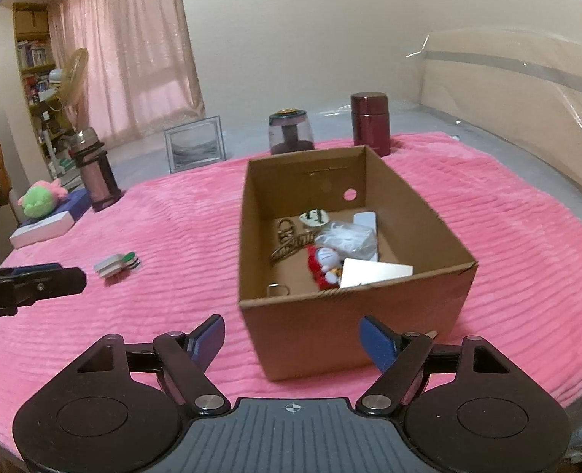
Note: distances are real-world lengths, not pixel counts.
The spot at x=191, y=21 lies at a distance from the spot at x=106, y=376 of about 1.64 meters.
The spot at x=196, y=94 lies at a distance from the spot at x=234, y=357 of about 2.17 meters.
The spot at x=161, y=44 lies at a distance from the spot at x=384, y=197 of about 2.27 meters.
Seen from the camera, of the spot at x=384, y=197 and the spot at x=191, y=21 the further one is the spot at x=191, y=21.
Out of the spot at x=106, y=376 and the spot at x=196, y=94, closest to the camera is the spot at x=106, y=376.
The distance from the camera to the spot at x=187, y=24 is 1.12 meters.
